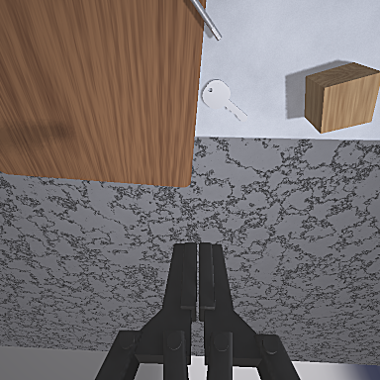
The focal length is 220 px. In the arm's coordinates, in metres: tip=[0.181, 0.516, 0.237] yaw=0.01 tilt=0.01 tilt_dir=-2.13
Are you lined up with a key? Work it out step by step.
Key: at (221, 98)
Going straight down, the gripper lands at: (199, 116)
Gap right in the image ≈ 0.021 m
Gap up in the image ≈ 0.021 m
Image right, in the arm's axes = (cos(yaw), sin(yaw)) = (cos(0.01), sin(0.01)) = (1.000, 0.010)
Image up, in the arm's axes = (-sin(yaw), cos(yaw)) = (-0.010, 1.000)
Move = gap right × image right + gap up × image up = 0.021 × (1.000, 0.010) + 0.021 × (-0.010, 1.000) = (0.021, 0.021) m
Target = tip + move = (0.181, 0.516) + (0.021, 0.021) = (0.202, 0.537) m
Length of the move = √(0.021² + 0.021²) = 0.030 m
Lined up (within 0.02 m)? 0.030 ≥ 0.02, so no
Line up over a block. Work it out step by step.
Block: at (341, 97)
Going straight down, the gripper lands at: (199, 116)
Gap right in the image ≈ 0.115 m
Gap up in the image ≈ 0.032 m
Image right, in the arm's axes = (cos(yaw), sin(yaw)) = (cos(0.01), sin(0.01)) = (1.000, 0.010)
Image up, in the arm's axes = (-sin(yaw), cos(yaw)) = (-0.010, 1.000)
Move = gap right × image right + gap up × image up = 0.115 × (1.000, 0.010) + 0.032 × (-0.010, 1.000) = (0.115, 0.033) m
Target = tip + move = (0.181, 0.516) + (0.115, 0.033) = (0.296, 0.549) m
Length of the move = √(0.115² + 0.033²) = 0.120 m
Lined up before moving (within 0.02 m)? 0.120 ≥ 0.02, so no
